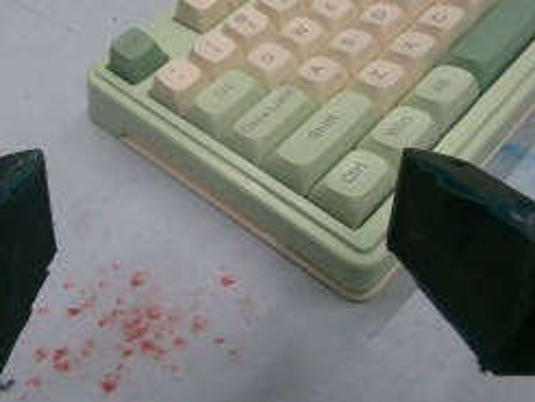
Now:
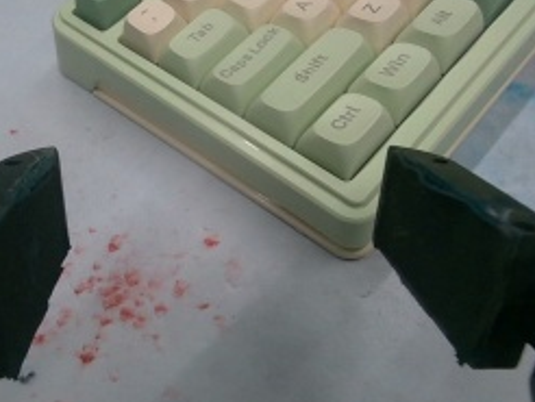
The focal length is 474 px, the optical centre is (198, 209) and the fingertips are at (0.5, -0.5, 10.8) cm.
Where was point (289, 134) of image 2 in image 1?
[302, 185]
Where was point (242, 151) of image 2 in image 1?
[258, 198]
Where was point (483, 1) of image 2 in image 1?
[478, 72]
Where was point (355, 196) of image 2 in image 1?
[363, 243]
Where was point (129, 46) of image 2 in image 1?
[157, 100]
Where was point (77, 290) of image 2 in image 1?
[101, 322]
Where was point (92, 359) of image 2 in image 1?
[114, 388]
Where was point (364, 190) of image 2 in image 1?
[371, 237]
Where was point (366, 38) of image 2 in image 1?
[373, 101]
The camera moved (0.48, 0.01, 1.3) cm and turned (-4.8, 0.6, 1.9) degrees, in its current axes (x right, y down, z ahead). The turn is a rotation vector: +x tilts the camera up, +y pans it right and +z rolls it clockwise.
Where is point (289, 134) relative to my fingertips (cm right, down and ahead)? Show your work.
In image 1: (302, 185)
Lens distortion: small
Without the rotation = (302, 185) rotated by (4.8, -0.6, -1.9) degrees = (296, 142)
Shift in y = 142 - 134 = 8 px, too small to triangulate
Depth ≈ 13.3 cm
Right of the camera = (x - centre x) * depth / focal length = (289 - 198) * 13.3 / 474 = 2.6 cm
Down from the camera = (y - centre y) * depth / focal length = (134 - 209) * 13.3 / 474 = -2.1 cm
Offset = (right, down, depth) - fingertips = (2.6, -2.1, 13.3) - (0.5, -0.5, 10.8) = (2.1, -1.6, 2.5) cm
Between the fingers? no
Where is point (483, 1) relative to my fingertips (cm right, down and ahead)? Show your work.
In image 1: (478, 72)
Lens distortion: small
Without the rotation = (478, 72) rotated by (4.8, -0.6, -1.9) degrees = (474, 19)
Shift in y = 19 - 1 = 18 px
Pixels from centre = 19 - 209 = -190 px
Depth = (focal length * move down - pixels from centre * move ahead) / shift = (474 * 0.01 - (-190) * 1.3) / 18 = (4.74 - (-247)) / 18 = 251.74 / 18 = 14.0 cm
Right of the camera = (x - centre x) * depth / focal length = (483 - 198) * 14.0 / 474 = 8.4 cm
Down from the camera = (y - centre y) * depth / focal length = (1 - 209) * 14.0 / 474 = -6.1 cm
Offset = (right, down, depth) - fingertips = (8.4, -6.1, 14.0) - (0.5, -0.5, 10.8) = (7.9, -5.6, 3.2) cm
Between the fingers? no
